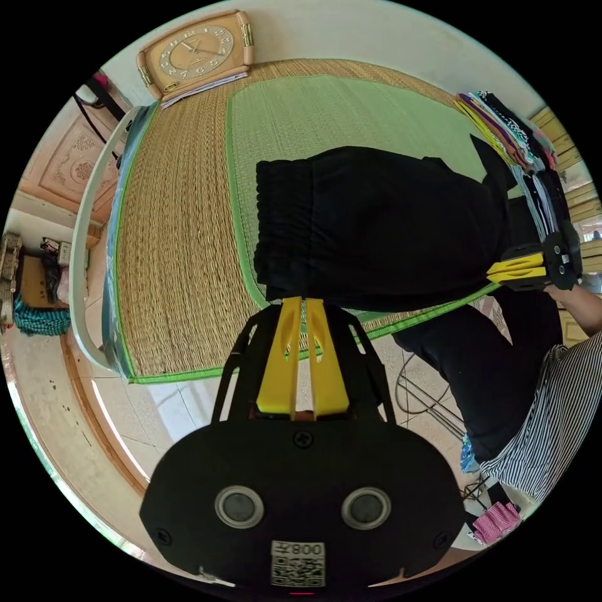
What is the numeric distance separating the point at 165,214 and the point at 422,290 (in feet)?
1.562

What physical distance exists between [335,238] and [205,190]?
0.828 feet

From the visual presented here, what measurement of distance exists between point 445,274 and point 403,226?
0.108 meters

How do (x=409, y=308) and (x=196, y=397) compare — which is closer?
(x=409, y=308)

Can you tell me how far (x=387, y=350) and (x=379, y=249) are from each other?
72.9cm

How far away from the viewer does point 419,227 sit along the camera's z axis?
0.229 m

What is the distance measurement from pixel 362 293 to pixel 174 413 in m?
1.260

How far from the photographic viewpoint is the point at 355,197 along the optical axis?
0.227 meters

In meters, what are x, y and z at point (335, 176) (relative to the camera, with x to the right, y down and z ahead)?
(0.050, -0.204, 0.231)

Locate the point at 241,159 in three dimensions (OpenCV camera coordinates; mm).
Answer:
(-115, -275, 251)

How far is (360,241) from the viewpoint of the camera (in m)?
0.229

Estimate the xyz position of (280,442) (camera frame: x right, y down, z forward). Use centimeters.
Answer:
(-0.7, 4.3, 4.6)

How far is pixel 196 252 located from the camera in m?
0.251

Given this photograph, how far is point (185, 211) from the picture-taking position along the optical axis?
25.1cm

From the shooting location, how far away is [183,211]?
0.250 m

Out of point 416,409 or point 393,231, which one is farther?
point 416,409

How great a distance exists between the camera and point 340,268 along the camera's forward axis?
0.225 meters

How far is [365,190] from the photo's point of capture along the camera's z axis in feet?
0.755

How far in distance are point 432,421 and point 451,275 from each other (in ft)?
3.858

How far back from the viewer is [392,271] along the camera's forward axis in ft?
0.752
